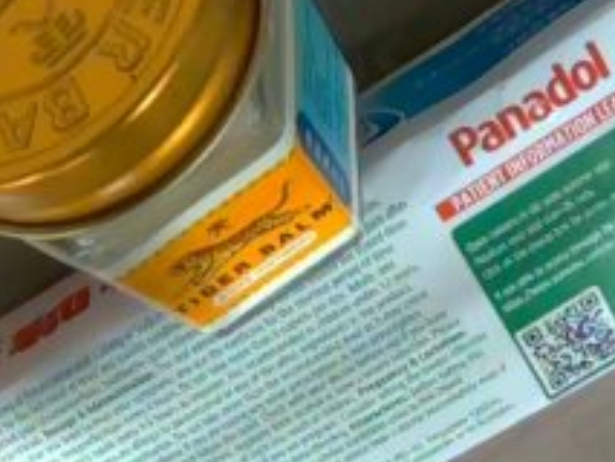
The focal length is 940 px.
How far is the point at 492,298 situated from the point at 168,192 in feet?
0.188

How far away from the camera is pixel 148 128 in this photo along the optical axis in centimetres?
8.4

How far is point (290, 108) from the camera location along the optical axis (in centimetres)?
9.6

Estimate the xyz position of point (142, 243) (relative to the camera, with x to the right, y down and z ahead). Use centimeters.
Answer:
(-1.7, 0.1, 9.6)

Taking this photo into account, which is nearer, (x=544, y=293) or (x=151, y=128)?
(x=151, y=128)

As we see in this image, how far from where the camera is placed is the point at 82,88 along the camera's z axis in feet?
0.273

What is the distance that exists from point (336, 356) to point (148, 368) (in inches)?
1.03

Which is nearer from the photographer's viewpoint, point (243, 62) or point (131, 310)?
point (243, 62)

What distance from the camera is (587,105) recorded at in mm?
122

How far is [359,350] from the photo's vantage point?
5.15 inches

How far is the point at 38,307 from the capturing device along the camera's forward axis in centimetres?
14.3

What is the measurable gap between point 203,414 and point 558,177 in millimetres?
59

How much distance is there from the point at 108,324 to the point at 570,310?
65 millimetres

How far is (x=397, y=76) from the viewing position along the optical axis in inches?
5.45

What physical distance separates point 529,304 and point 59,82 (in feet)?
0.248

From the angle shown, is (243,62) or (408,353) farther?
(408,353)

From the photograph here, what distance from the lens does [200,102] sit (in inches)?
3.37

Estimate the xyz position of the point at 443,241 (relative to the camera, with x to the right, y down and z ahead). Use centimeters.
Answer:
(1.8, 0.1, 12.6)

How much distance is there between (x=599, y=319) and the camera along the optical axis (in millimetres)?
136

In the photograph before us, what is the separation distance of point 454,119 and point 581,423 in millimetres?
85

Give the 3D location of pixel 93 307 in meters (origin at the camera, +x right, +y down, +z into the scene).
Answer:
(-0.031, 0.011, 0.133)
